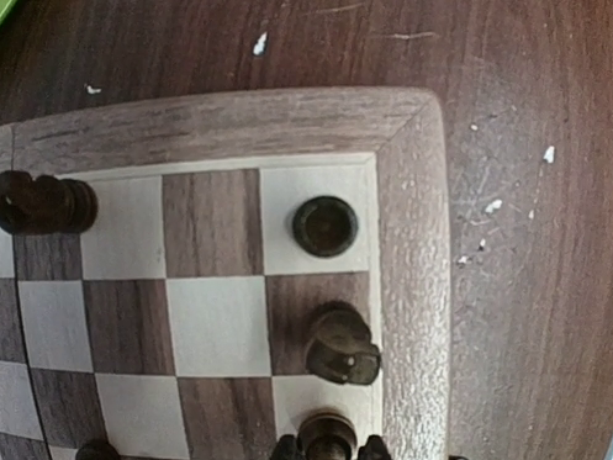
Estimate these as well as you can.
From the look of it, the spot at (452, 105) is 14.0 cm from the camera.
Measured from the camera, the spot at (331, 241) is 10.7 cm away.
For the spot at (275, 454) versus the spot at (164, 336), closer to the camera is the spot at (275, 454).
The 3D distance between the spot at (452, 105) and the spot at (497, 205) comes to 4.0 cm.
The spot at (476, 339) appears at a camera distance of 14.1 cm.
